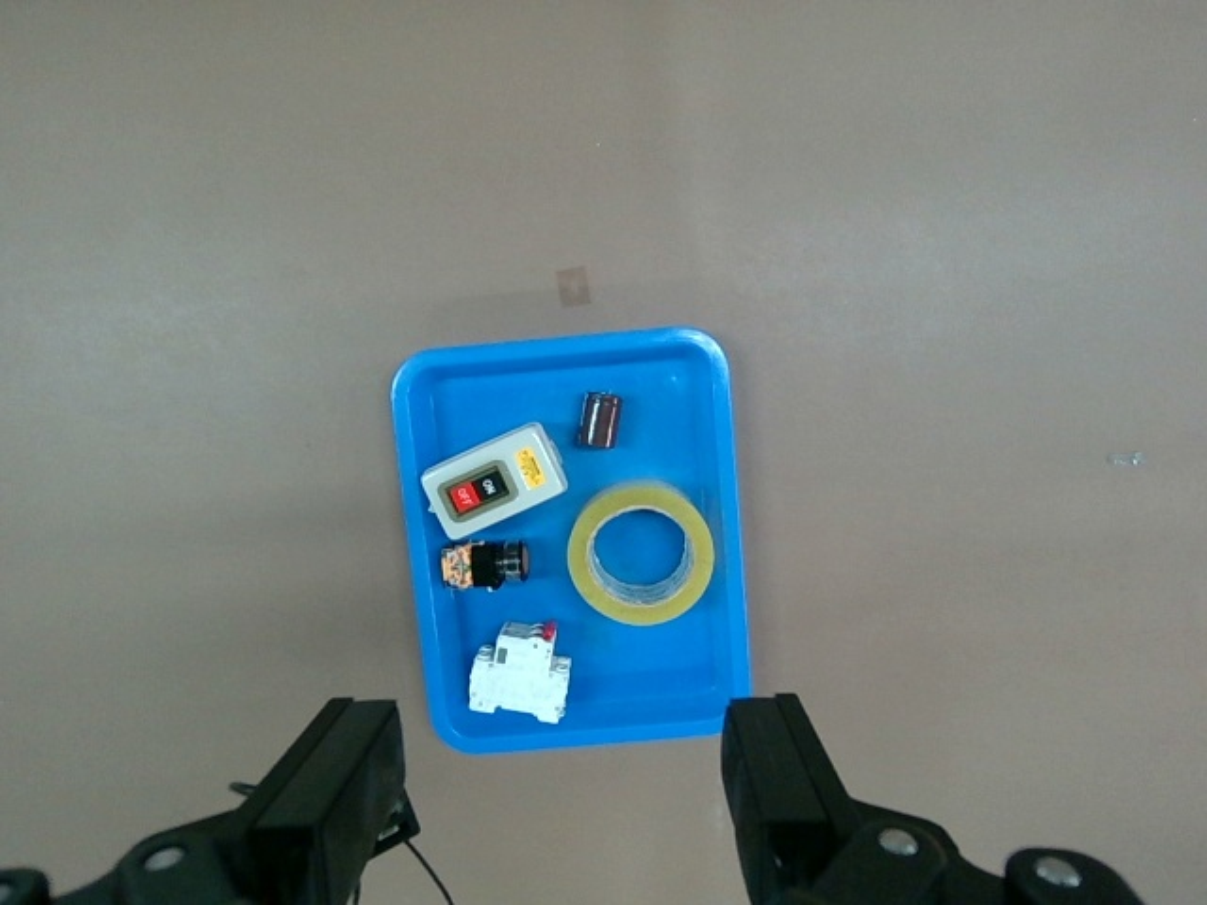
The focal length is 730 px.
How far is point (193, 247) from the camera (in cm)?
58.2
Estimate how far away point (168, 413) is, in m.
0.598
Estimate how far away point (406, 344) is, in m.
0.591
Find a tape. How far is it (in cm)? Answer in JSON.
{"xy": [638, 604], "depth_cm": 57.2}
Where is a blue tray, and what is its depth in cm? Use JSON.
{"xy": [664, 679], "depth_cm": 62.3}
